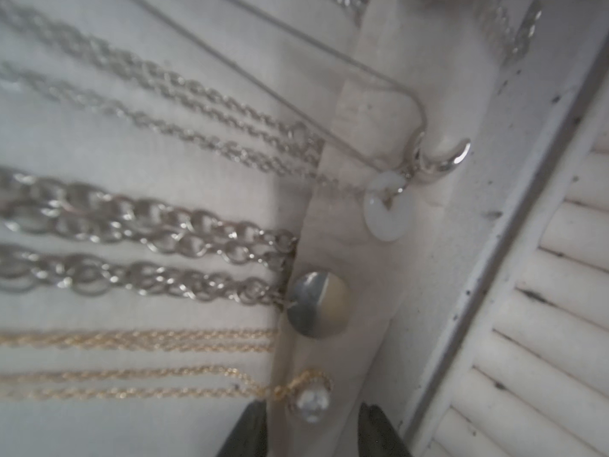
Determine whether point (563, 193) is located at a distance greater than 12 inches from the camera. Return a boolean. false
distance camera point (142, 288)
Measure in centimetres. About 7.3 centimetres from the camera.
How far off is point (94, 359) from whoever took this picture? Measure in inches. Close to 2.8 inches.
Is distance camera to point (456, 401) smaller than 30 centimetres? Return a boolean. true
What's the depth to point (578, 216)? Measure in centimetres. About 12.4 centimetres from the camera.
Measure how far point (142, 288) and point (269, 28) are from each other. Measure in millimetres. Best guess: 66 millimetres.
